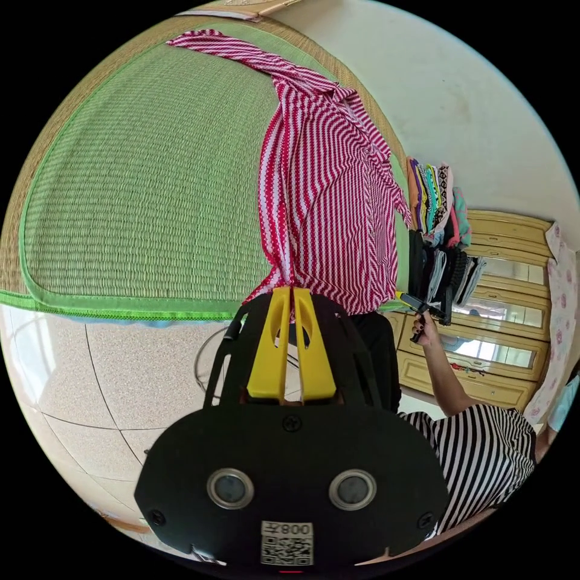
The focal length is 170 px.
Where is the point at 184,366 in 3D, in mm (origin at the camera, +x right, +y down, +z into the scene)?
(-445, 288, 580)

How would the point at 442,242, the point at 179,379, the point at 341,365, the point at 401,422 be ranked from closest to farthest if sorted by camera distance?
the point at 401,422 < the point at 341,365 < the point at 179,379 < the point at 442,242

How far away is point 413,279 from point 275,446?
37.58 inches

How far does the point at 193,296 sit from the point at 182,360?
61.1cm

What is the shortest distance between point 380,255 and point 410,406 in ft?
5.412

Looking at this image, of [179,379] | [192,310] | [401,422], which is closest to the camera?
[401,422]

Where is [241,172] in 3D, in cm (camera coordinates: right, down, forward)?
(-6.0, -14.3, 16.2)

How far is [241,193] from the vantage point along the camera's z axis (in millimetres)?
168

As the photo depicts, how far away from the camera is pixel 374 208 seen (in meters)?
0.383

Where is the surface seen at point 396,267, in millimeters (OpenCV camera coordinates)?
(343, -93, 499)

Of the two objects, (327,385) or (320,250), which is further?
(320,250)

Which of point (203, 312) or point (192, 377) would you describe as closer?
point (203, 312)

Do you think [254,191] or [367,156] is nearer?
[254,191]

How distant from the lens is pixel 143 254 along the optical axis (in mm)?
110

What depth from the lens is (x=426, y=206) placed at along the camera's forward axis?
0.657 m

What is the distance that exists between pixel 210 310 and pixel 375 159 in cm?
57.3

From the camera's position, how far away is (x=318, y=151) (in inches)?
8.93

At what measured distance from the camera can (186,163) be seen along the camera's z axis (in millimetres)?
119

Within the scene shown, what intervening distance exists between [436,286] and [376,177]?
954 mm

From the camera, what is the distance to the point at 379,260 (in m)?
0.414

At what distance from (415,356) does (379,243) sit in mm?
1469

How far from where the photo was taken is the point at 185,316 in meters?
0.142

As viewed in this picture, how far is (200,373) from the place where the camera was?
0.636m
